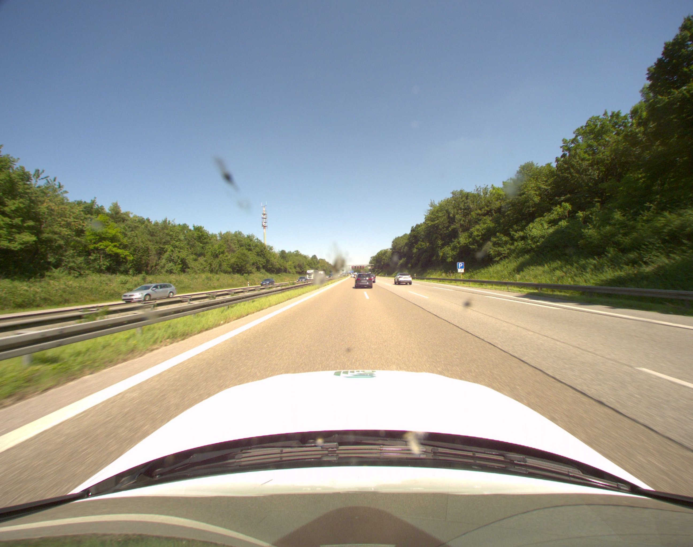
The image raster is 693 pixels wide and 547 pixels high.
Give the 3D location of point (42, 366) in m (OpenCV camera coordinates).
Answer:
(-4.57, 1.38, 3.84)

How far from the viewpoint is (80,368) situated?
4.02 metres

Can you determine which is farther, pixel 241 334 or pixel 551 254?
pixel 551 254

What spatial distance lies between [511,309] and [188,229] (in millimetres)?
67368

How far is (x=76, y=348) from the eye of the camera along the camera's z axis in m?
4.79

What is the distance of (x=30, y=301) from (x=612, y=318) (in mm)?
36805

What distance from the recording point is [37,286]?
22759mm

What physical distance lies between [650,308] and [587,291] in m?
7.05

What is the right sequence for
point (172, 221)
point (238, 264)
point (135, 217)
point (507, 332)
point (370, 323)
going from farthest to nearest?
point (238, 264) > point (135, 217) > point (172, 221) > point (370, 323) > point (507, 332)

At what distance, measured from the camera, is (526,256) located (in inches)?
1121

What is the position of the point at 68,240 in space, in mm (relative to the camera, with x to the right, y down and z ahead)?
(-31813, -3497, 29210)

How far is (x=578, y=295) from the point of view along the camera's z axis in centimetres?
1432

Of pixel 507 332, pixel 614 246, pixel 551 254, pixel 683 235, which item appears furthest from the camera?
pixel 551 254

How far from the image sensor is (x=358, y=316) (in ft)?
30.0

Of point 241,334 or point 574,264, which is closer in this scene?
point 241,334

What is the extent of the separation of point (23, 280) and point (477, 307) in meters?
37.0

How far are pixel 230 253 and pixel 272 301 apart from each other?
68342 millimetres

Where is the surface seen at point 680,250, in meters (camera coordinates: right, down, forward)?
(18.84, -1.21, 14.82)

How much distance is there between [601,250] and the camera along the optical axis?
1953 cm

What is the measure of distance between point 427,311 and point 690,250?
16.6 m

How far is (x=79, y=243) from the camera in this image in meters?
30.2

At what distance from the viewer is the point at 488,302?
43.1 ft

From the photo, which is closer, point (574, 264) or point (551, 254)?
point (574, 264)
